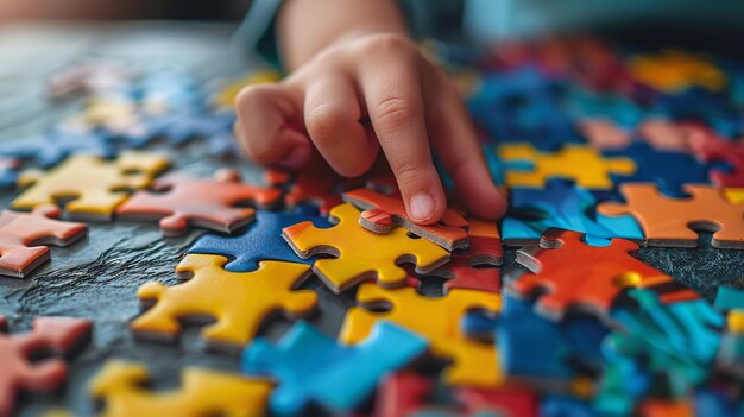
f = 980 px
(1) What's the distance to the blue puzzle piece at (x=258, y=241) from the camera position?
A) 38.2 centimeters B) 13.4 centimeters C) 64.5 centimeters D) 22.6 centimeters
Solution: D) 22.6 centimeters
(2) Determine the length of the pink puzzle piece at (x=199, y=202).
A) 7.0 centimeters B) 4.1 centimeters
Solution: B) 4.1 centimeters
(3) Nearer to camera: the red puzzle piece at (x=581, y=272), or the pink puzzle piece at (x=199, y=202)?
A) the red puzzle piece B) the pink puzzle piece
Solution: A) the red puzzle piece
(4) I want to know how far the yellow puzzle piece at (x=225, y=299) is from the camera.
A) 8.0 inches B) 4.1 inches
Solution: A) 8.0 inches
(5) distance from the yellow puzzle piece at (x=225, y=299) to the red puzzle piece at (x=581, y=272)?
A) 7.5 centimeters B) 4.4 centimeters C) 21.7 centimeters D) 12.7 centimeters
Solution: A) 7.5 centimeters
